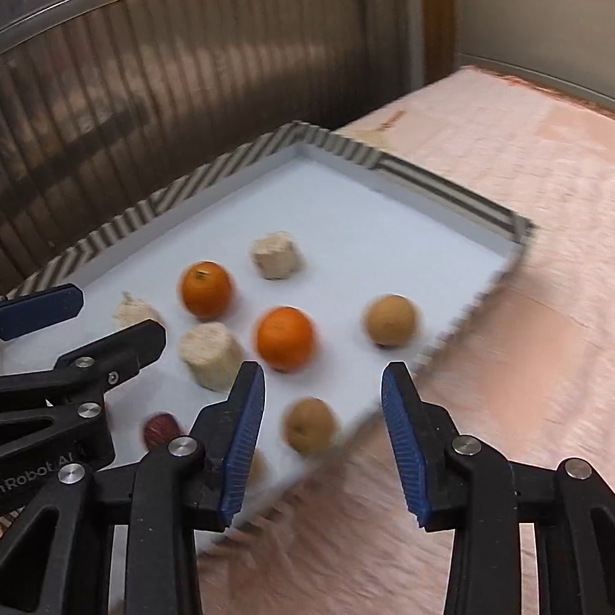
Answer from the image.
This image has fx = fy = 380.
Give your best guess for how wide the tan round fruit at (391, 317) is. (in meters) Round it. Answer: 0.03 meters
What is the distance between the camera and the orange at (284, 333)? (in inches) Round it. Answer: 7 inches
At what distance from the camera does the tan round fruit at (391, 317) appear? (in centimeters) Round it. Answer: 18 centimeters
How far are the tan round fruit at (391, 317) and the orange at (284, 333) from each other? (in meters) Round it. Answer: 0.05 meters
